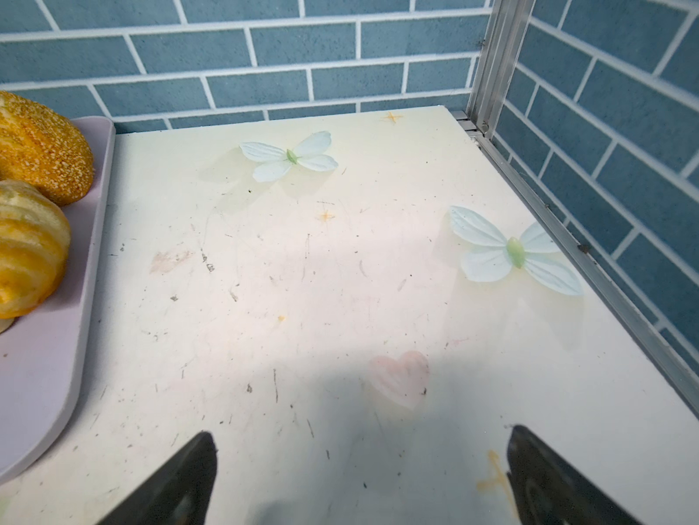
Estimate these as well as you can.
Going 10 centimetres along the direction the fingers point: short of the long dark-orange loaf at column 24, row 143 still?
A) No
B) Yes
B) Yes
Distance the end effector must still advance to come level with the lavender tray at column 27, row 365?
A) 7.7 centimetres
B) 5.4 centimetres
A) 7.7 centimetres
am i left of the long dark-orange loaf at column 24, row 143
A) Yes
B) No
B) No
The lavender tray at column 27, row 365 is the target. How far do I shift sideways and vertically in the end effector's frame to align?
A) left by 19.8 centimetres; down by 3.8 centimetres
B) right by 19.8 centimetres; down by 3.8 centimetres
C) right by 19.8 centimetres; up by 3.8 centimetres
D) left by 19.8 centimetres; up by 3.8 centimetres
A) left by 19.8 centimetres; down by 3.8 centimetres
